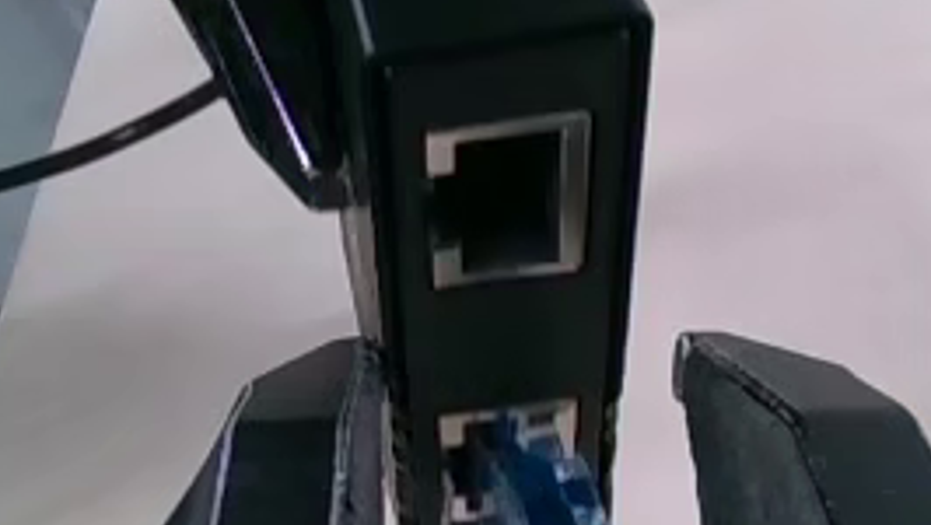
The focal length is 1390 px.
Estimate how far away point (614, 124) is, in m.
0.093
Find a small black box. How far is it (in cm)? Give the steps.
Position in the image: (491, 145)
Edge pixels: (350, 160), (643, 131)
Apparent size = √((643 − 350)² + (160 − 131)²) = 294 px
True size ≈ 2.0 cm
Distance = focal length × true size / apparent size = 1390 × 2.0 / 294 = 9.5 cm
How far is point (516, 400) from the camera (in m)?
0.108
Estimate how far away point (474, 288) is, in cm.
10.0
